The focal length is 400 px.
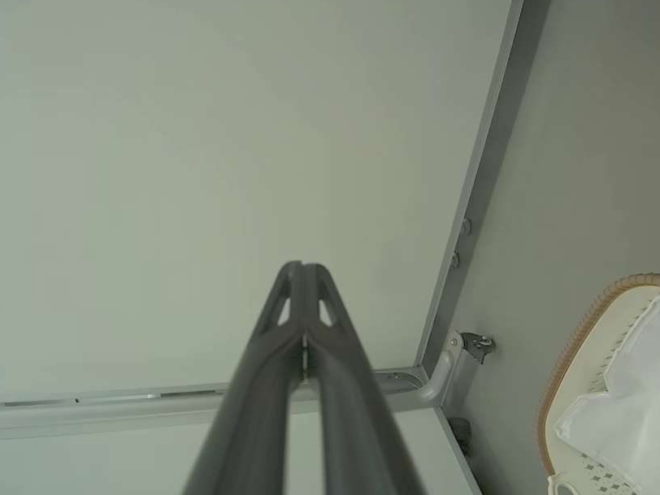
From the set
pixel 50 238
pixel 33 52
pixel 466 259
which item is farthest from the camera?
pixel 466 259

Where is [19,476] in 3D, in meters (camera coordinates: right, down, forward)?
(-0.581, 0.433, 0.685)

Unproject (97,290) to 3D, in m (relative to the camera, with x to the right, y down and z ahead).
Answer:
(-0.472, 0.088, 0.768)

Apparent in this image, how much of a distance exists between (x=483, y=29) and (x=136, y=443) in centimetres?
98.4

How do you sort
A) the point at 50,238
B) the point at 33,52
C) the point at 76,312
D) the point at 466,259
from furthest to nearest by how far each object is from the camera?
the point at 466,259 > the point at 76,312 > the point at 50,238 > the point at 33,52

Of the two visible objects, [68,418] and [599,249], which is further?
[68,418]

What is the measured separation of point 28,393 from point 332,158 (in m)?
0.915

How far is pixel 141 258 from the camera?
747mm

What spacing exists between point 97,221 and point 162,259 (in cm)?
13.9

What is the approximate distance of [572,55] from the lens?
622 mm

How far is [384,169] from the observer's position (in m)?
0.746

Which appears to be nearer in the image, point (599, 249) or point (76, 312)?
point (599, 249)

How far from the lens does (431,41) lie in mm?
639

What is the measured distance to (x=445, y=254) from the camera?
34.69 inches

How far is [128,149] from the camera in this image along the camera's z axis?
638 mm

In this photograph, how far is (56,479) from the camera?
0.693 m

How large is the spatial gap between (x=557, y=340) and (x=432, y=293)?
0.290 m

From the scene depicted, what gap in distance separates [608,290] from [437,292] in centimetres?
53.0

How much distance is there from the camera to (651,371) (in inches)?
17.87

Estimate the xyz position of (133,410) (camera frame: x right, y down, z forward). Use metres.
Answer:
(-0.422, 0.353, 0.825)

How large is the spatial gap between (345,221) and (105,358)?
629 millimetres

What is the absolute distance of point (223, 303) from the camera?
0.846 metres

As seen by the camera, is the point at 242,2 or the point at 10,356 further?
the point at 10,356
